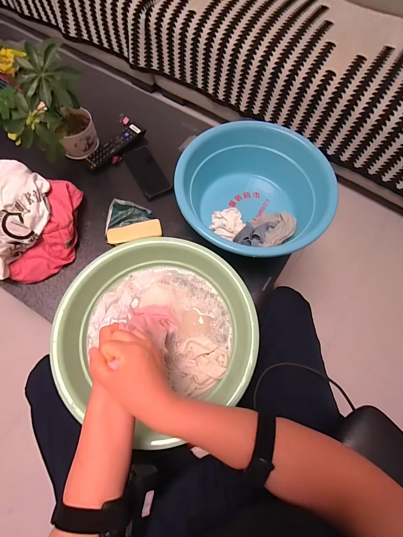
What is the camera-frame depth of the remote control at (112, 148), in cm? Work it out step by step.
Edge pixels: (91, 170), (138, 125)
True size parallel to the image plane ≈ 18.0 cm
Size in pixels = √((138 - 91)² + (170 - 125)²) = 65 px
Focal length ≈ 270 px
Depth = focal length · true size / size in pixels = 270 · 18.0 / 65 = 74.8 cm
